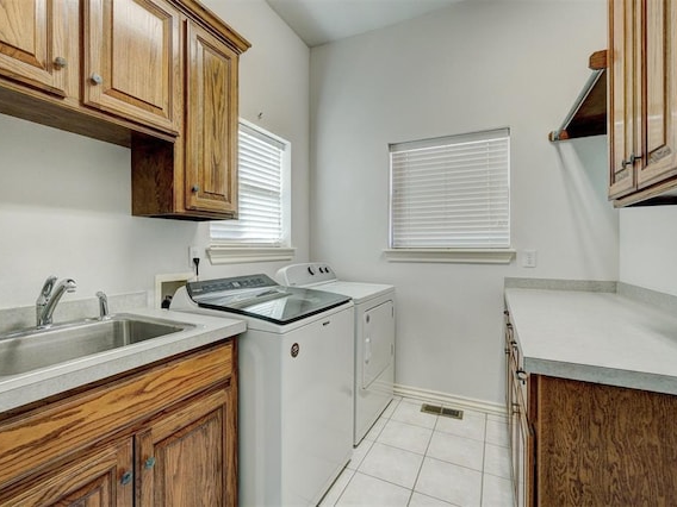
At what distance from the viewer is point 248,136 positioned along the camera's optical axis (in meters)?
2.43

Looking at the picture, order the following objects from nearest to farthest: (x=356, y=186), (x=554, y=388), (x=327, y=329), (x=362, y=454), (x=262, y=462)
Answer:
(x=554, y=388) < (x=262, y=462) < (x=327, y=329) < (x=362, y=454) < (x=356, y=186)

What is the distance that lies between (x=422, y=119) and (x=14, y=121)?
245 cm

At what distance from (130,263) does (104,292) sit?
7.1 inches

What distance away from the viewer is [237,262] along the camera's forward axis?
2274 millimetres

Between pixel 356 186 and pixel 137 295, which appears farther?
pixel 356 186

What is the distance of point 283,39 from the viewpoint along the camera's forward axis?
2749 millimetres

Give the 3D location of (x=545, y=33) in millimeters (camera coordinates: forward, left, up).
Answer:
(2335, -1383, 1475)

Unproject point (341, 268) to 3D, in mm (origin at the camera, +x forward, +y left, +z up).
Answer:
(3018, -22, -132)

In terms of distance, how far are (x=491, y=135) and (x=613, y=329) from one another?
1.71 metres

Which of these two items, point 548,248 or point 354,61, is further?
point 354,61

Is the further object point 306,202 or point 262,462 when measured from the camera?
point 306,202

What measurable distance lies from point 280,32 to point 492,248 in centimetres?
236

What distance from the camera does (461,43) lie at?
8.45ft

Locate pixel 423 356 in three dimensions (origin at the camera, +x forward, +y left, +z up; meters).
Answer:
(2.71, -0.67, -0.81)

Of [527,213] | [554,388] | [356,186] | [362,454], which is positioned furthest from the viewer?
[356,186]

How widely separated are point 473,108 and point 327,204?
1.37 metres

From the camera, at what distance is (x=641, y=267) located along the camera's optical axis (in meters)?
1.89

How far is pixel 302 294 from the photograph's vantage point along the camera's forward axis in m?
2.02

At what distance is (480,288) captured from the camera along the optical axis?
252 cm

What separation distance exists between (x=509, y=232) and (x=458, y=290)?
1.80 feet

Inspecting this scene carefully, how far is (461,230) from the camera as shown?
2.64 m

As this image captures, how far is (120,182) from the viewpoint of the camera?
1568 mm
